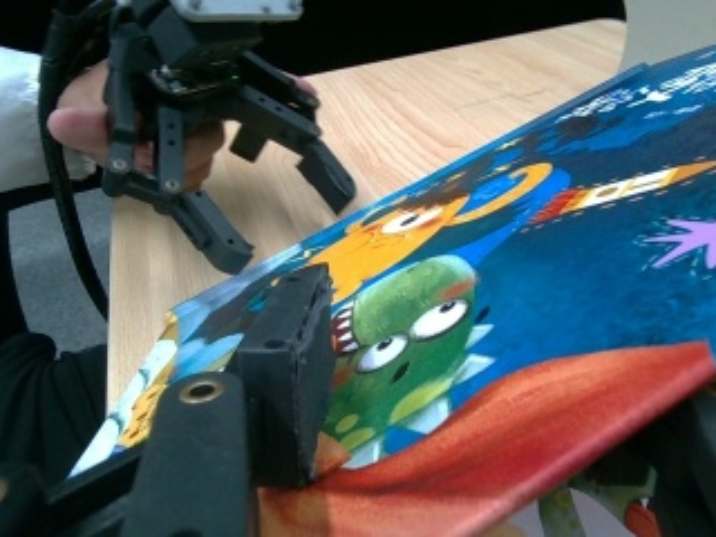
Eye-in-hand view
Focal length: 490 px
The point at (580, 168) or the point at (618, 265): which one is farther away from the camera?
point at (580, 168)
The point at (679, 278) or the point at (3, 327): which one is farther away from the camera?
point at (3, 327)
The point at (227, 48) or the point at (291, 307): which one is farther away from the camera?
point at (227, 48)
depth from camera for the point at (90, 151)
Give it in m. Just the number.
0.263
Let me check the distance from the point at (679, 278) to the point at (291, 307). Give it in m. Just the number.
0.065
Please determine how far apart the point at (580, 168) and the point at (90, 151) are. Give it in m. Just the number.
0.240
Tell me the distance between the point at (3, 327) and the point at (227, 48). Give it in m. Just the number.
0.356
